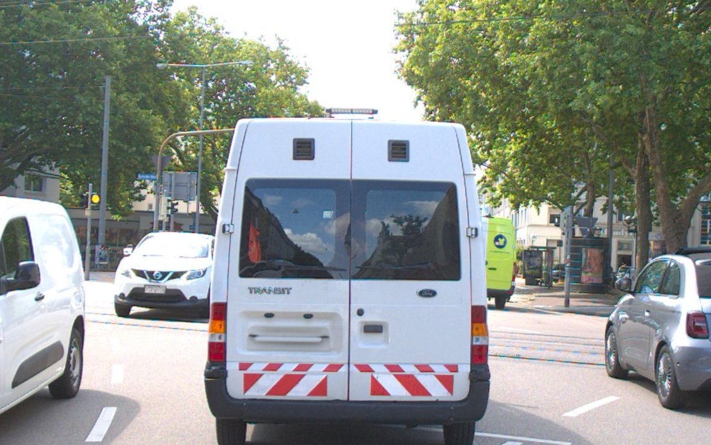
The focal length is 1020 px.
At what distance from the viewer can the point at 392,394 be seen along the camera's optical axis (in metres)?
6.68

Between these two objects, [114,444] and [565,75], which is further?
[565,75]

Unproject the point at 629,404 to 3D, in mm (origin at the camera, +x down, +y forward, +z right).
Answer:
(1717, 9965, 2713)

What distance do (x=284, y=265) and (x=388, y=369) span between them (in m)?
2.65

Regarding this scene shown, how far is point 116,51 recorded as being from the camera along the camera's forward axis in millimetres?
50362

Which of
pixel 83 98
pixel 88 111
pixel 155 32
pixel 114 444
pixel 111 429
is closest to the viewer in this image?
pixel 114 444

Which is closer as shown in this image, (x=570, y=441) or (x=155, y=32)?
(x=570, y=441)

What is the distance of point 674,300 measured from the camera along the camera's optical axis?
32.1ft

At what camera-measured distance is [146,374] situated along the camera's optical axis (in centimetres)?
1139

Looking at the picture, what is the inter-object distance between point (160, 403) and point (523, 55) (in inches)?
1031

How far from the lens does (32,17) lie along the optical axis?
50193mm

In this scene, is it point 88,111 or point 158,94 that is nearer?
point 88,111

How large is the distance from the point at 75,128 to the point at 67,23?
5.21 m

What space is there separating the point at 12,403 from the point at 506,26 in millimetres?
29262

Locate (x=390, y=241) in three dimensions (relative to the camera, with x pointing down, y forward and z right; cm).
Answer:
(16, 935, 32)

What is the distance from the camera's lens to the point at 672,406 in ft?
32.8

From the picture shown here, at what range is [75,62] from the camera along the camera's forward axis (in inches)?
2019

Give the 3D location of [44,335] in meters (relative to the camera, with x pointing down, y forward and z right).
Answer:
(0.87, 8.25, -2.51)

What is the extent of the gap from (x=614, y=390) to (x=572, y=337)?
22.8ft

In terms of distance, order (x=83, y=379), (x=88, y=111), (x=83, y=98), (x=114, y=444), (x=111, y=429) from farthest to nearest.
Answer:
(x=83, y=98)
(x=88, y=111)
(x=83, y=379)
(x=111, y=429)
(x=114, y=444)

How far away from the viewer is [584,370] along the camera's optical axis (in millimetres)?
12742

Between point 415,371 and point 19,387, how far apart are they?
3.14 meters

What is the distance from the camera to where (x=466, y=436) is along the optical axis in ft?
23.7
